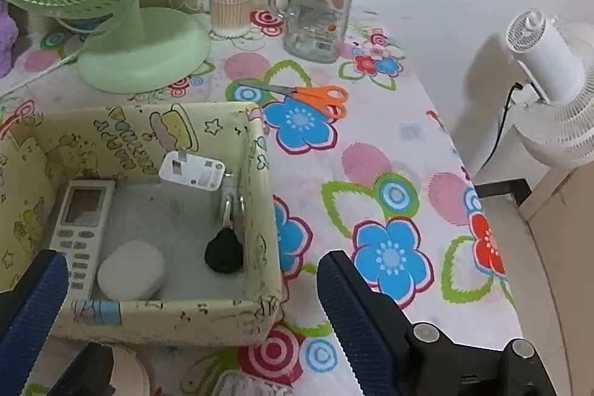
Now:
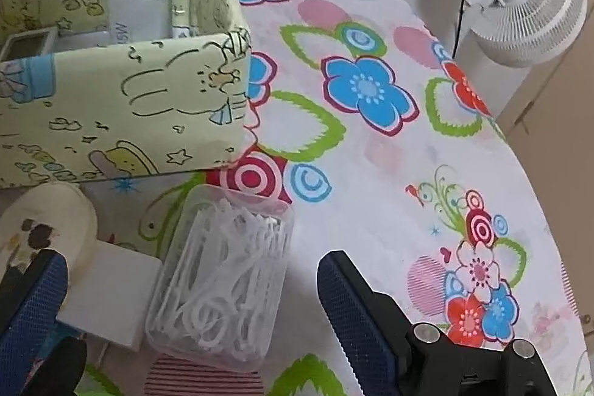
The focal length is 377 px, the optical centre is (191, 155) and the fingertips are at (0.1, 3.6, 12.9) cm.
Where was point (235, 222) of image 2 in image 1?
[253, 394]
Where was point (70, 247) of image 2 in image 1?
out of view
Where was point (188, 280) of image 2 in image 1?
out of view
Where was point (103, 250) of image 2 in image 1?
out of view
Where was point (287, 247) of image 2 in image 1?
out of view
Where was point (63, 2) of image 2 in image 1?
[119, 162]
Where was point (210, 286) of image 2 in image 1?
out of view
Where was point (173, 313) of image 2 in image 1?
out of view
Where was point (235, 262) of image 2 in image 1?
out of view
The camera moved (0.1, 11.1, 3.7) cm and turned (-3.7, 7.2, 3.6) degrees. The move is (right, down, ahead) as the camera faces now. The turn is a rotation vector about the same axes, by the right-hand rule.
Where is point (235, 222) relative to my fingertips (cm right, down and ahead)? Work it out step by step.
Same point in image 1: (253, 394)
Lens distortion: too large to triangulate
Depth ~ 19.2 cm
Right of the camera = (x - centre x) * depth / focal length = (235 - 191) * 19.2 / 377 = 2.2 cm
Down from the camera = (y - centre y) * depth / focal length = (222 - 155) * 19.2 / 377 = 3.4 cm
Offset = (right, down, depth) - fingertips = (2.2, 3.4, 19.2) - (0.1, 3.6, 12.9) = (2.1, -0.2, 6.3) cm
Would the fingertips close on that exact spot? no
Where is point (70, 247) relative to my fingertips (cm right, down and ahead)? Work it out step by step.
Same point in image 1: out of view, so can't triangulate
Depth ~ 17.0 cm
Right of the camera ~ -5.8 cm
Down from the camera ~ 4.4 cm
Offset = (right, down, depth) - fingertips = (-5.8, 4.4, 17.0) - (0.1, 3.6, 12.9) = (-5.9, 0.8, 4.1) cm
Would the fingertips close on that exact spot? no
